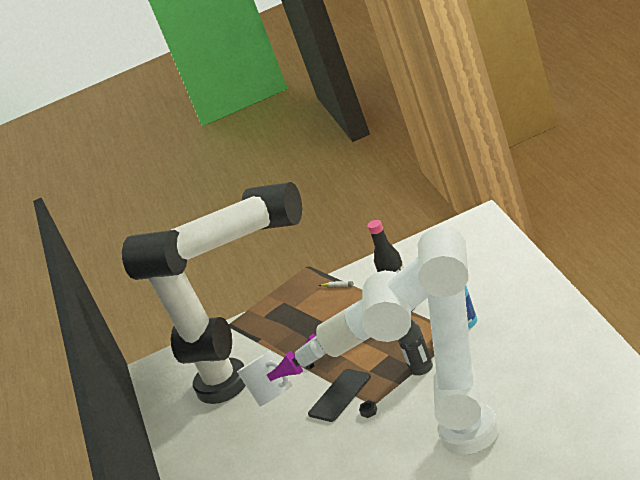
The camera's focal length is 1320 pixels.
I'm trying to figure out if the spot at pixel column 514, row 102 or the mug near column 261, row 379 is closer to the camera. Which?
The mug near column 261, row 379.

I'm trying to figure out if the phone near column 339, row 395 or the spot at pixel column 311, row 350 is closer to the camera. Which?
The spot at pixel column 311, row 350.

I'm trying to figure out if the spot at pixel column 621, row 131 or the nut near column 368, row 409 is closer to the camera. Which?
The nut near column 368, row 409.

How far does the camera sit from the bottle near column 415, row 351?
273 centimetres.

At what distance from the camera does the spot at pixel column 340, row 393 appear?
279 centimetres.

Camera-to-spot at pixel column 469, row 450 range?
251 centimetres.

